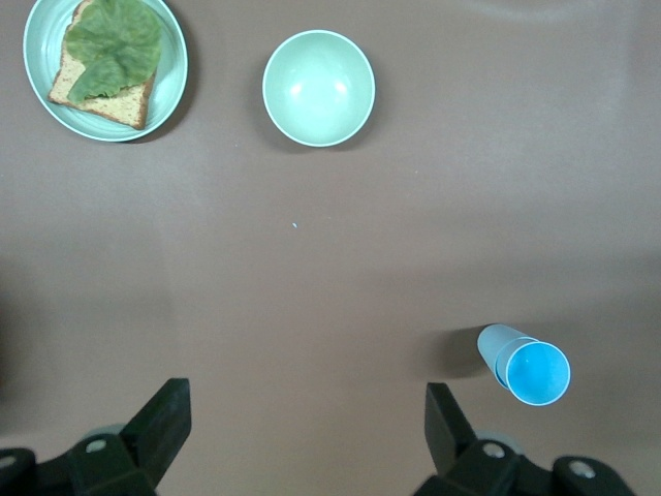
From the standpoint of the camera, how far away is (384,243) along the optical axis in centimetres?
57.1

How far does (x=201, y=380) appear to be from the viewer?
0.59 m

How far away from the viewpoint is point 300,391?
60.3 cm

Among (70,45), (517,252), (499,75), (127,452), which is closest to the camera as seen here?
(127,452)

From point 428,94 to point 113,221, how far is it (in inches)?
18.37

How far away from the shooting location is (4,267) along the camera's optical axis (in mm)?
557

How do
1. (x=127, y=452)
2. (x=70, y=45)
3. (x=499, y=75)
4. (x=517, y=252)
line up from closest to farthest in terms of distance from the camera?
(x=127, y=452) → (x=70, y=45) → (x=499, y=75) → (x=517, y=252)

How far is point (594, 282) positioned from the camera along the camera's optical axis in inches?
23.34

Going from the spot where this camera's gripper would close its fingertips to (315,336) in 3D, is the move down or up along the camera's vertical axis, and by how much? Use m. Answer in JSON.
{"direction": "down", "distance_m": 0.061}

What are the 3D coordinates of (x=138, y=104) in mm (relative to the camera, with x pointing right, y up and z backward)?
(-247, 187, -505)

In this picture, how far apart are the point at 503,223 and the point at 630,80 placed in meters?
0.26

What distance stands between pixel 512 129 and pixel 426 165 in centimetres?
13.0

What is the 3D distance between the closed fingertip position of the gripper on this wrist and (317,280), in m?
0.41

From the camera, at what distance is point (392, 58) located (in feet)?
1.74

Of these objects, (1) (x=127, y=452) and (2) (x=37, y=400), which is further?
(2) (x=37, y=400)

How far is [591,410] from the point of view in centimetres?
62.7

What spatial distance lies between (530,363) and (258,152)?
0.47m

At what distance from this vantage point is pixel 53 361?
582 millimetres

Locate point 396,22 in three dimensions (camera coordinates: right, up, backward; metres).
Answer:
(0.082, 0.303, -0.523)

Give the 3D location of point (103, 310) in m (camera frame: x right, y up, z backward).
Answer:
(-0.331, -0.083, -0.572)

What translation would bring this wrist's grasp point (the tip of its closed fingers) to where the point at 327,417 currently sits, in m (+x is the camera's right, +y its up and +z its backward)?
(0.001, -0.191, -0.448)

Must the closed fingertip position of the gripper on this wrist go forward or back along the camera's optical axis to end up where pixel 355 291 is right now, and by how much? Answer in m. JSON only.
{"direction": "forward", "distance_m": 0.417}

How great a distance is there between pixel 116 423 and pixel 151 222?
313 millimetres

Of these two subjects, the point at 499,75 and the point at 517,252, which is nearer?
the point at 499,75

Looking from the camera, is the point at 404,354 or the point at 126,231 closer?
the point at 126,231

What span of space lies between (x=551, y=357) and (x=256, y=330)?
0.40 metres

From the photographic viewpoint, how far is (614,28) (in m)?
0.54
